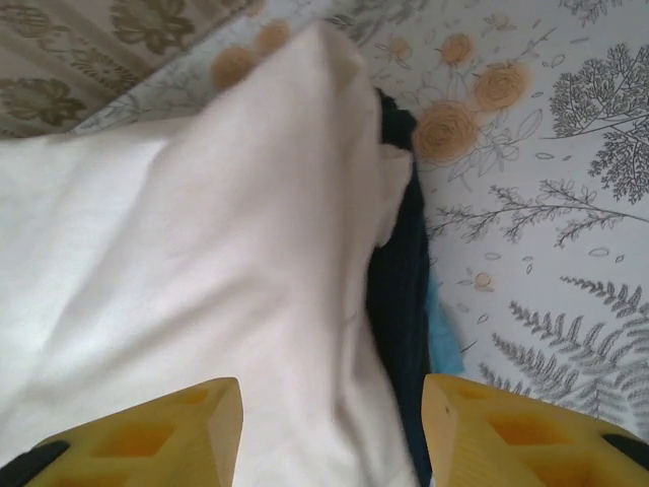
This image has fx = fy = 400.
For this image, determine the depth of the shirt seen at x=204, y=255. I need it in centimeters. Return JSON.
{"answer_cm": 16}

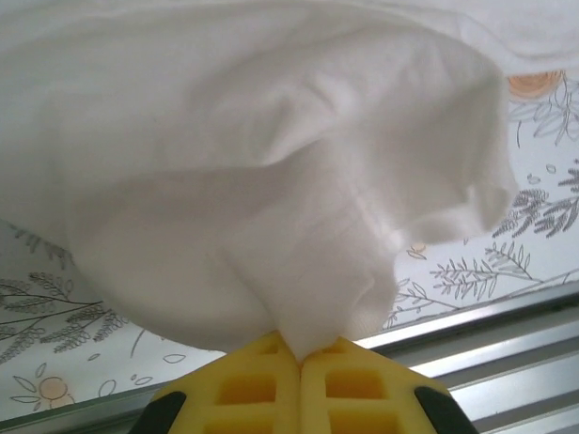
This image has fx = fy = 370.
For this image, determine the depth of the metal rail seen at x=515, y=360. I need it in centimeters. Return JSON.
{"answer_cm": 18}

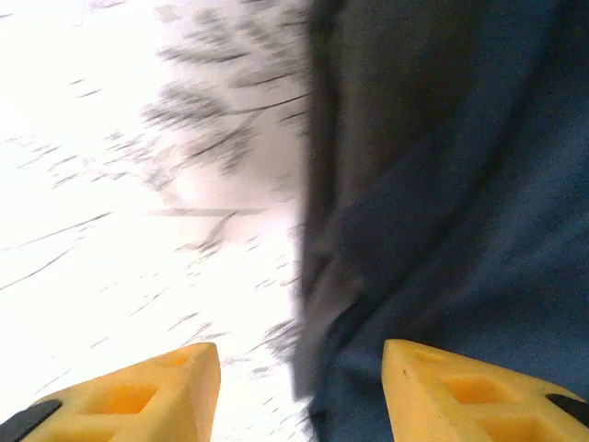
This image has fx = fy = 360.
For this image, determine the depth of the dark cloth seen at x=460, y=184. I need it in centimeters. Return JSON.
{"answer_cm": 9}

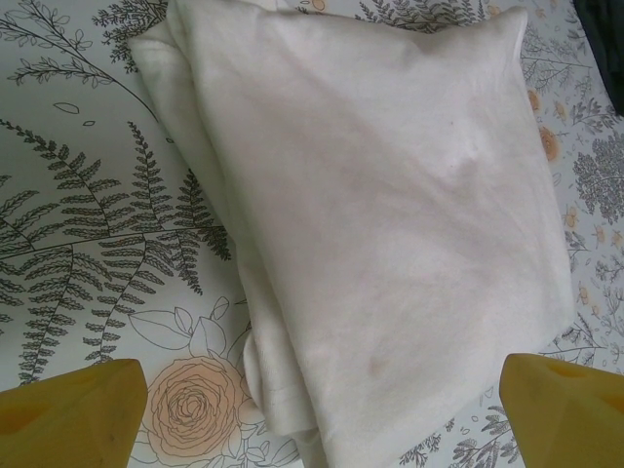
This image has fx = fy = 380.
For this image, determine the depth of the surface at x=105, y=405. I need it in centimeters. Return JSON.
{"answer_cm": 8}

